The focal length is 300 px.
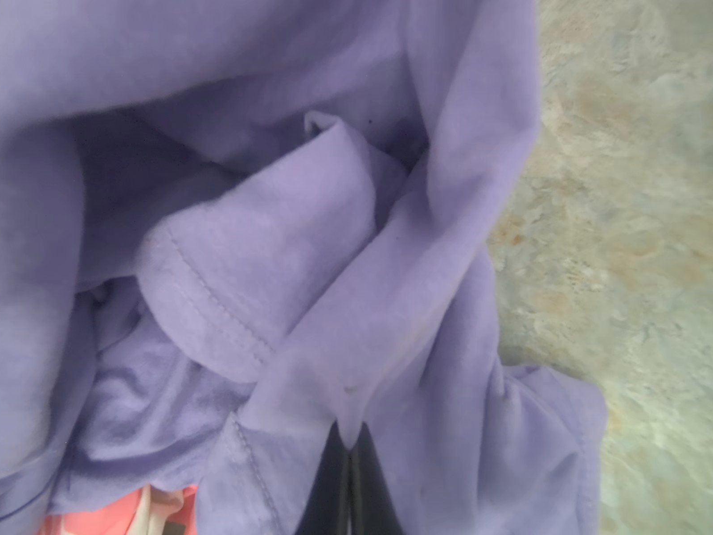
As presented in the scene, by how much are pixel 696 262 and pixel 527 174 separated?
0.070m

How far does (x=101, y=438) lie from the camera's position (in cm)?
12.6

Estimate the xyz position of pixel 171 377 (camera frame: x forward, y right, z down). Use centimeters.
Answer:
(13.1, -8.2, 4.6)

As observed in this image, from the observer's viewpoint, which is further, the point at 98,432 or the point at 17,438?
the point at 98,432

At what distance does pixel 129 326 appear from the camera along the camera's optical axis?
0.432ft

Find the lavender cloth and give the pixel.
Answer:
[268,241]

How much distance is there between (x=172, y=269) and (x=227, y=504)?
0.079 meters

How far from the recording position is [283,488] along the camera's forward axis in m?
0.099

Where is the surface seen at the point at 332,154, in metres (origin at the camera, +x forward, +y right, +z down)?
(0.085, -0.007, -0.030)

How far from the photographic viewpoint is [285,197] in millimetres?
81

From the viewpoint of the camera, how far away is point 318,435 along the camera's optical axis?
9.6 centimetres

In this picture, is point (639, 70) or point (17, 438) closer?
point (17, 438)

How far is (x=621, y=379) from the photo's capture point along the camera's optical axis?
0.128 meters

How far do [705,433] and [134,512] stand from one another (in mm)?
249

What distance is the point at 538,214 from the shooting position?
139 mm

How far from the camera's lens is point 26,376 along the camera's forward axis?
74 mm

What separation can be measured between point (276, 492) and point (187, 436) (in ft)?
0.212

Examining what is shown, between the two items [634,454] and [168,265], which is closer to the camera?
[168,265]
